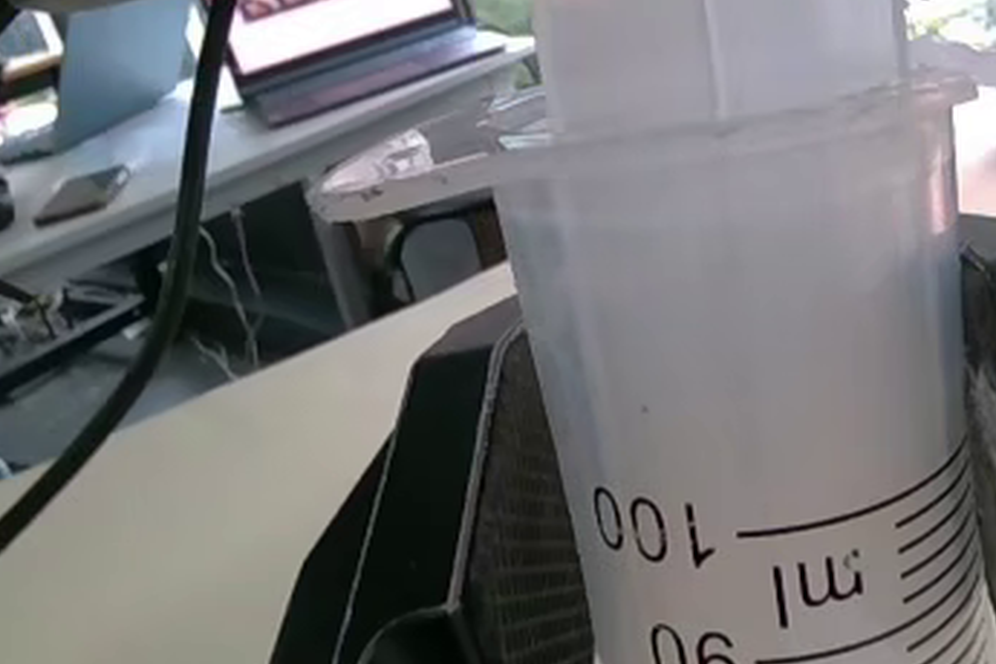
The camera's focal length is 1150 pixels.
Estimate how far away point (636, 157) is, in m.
0.072
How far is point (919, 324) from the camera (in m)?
0.079
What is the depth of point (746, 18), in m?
0.071
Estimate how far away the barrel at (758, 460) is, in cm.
8.3
